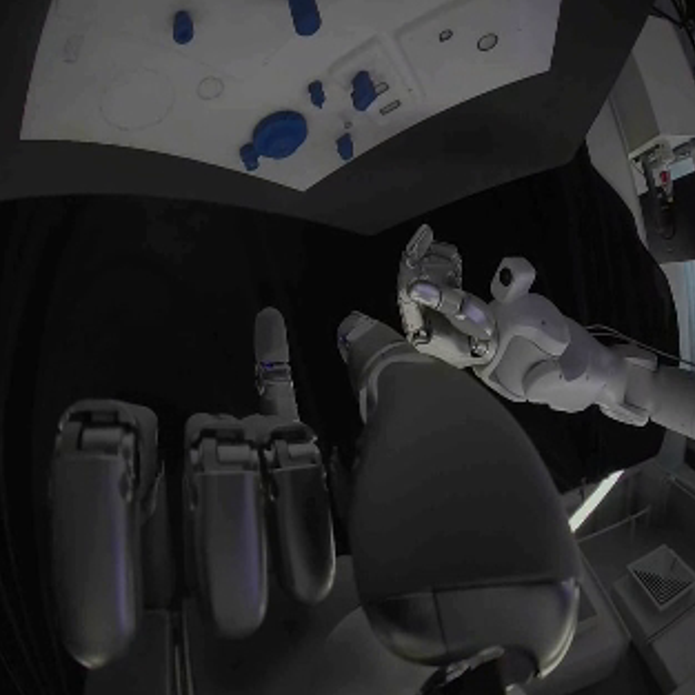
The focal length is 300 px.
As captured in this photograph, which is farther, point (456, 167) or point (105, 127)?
point (456, 167)

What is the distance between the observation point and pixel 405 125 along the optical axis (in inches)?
14.14

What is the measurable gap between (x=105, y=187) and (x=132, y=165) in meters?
0.04

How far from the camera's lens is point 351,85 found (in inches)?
10.07

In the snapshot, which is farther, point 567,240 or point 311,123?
point 567,240

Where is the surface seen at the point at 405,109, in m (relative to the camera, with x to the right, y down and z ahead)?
(0.071, -0.232, 0.320)

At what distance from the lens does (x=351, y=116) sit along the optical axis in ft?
1.04

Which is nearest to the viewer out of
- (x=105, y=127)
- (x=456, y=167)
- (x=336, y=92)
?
(x=105, y=127)

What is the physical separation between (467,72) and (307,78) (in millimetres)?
174

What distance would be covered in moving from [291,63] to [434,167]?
1.225ft

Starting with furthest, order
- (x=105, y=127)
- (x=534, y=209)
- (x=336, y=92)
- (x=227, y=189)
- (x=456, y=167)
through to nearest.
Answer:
(x=534, y=209), (x=456, y=167), (x=227, y=189), (x=336, y=92), (x=105, y=127)

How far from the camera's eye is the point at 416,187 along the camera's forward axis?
593 mm

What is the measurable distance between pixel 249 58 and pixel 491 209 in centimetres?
104.0

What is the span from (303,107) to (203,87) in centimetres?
10.9

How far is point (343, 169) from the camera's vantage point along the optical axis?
444mm

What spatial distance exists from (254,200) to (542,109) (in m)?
0.47

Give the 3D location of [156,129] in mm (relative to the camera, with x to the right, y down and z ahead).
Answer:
(-172, -166, 216)

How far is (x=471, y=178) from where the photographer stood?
23.92 inches

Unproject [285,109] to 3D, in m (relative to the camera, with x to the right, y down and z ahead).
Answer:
(-0.062, -0.199, 0.271)

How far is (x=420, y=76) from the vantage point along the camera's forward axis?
0.26m

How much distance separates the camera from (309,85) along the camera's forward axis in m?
0.25

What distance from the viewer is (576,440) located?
107.3 cm

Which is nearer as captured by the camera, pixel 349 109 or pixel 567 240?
pixel 349 109
